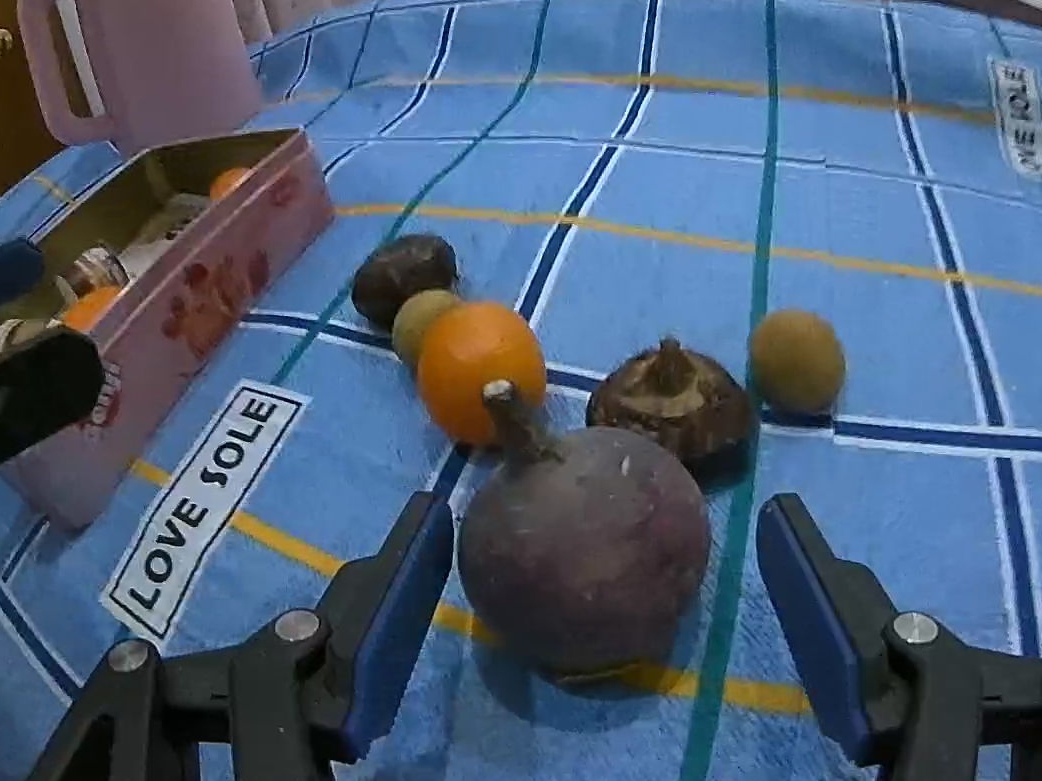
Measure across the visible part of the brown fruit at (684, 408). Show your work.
Actual span ≈ 3.9 cm
Edges: (612, 372), (749, 441)
Apparent span = √((749 - 612)² + (441 - 372)²) = 153 px
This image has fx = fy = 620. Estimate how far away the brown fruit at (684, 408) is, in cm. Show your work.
Depth = focal length × actual span / apparent span = 620 × 3.9 / 153 = 15.8 cm
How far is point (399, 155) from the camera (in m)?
0.315
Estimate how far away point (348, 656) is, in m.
0.067
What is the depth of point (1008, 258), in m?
0.209
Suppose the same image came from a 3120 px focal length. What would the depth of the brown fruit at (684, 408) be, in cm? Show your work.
Depth = focal length × actual span / apparent span = 3120 × 3.9 / 153 = 79.5 cm
